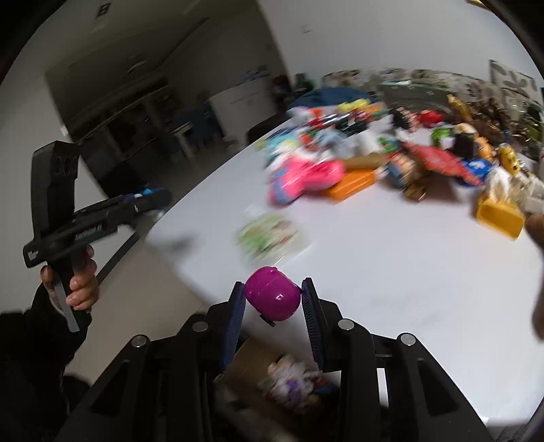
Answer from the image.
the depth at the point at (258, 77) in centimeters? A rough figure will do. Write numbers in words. Two hundred seventy-seven centimetres
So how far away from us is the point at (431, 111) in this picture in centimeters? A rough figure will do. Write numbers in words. Thirty-two centimetres
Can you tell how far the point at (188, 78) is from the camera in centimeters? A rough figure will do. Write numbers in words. Three hundred thirty-seven centimetres
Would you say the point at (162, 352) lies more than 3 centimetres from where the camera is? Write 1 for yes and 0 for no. 1
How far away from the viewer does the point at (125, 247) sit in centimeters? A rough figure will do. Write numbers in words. Two hundred seven centimetres
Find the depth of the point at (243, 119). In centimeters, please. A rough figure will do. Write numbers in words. Two hundred seventy-six centimetres
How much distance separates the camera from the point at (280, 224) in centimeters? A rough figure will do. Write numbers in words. Twenty-seven centimetres
